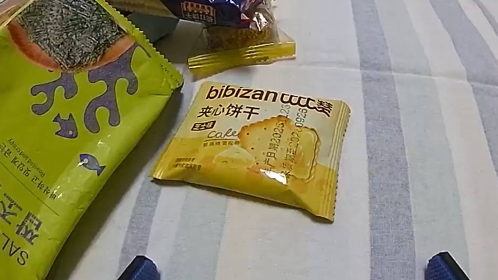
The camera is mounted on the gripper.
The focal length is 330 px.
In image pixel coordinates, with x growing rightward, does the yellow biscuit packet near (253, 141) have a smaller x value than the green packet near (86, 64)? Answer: no
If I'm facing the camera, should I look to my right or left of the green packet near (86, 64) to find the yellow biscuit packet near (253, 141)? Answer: left
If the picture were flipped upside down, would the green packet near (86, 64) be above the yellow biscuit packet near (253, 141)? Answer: no
